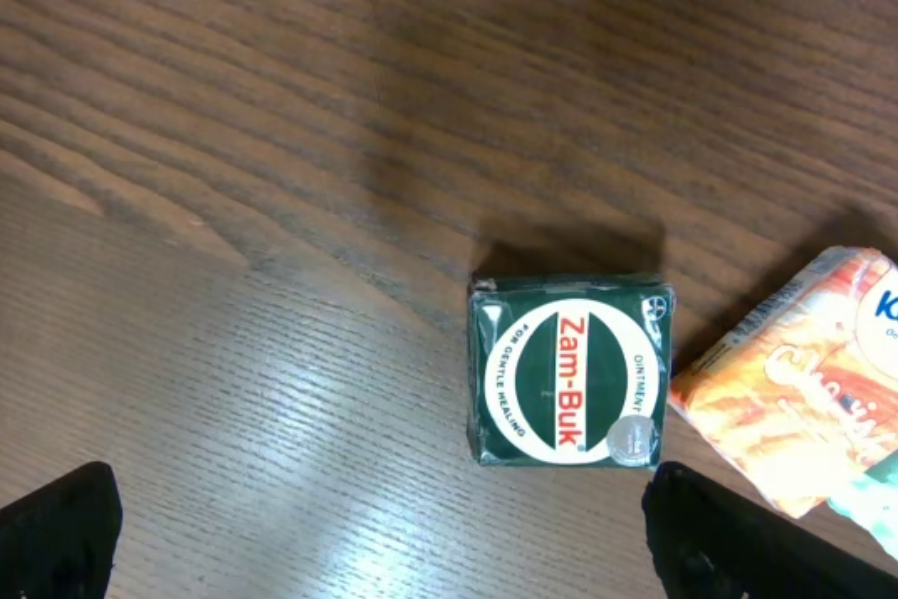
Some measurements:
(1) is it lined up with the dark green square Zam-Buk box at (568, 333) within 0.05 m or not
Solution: No
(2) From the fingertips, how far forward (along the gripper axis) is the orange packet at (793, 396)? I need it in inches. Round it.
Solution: 3 in
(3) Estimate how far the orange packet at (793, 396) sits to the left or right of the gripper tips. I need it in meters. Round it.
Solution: Right by 0.13 m
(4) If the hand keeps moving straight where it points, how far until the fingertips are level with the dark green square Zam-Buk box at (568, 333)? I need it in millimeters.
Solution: 80 mm
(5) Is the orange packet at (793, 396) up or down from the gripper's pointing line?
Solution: Down
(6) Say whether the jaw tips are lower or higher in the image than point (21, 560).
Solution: Higher
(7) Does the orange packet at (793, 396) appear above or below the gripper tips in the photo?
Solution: Above
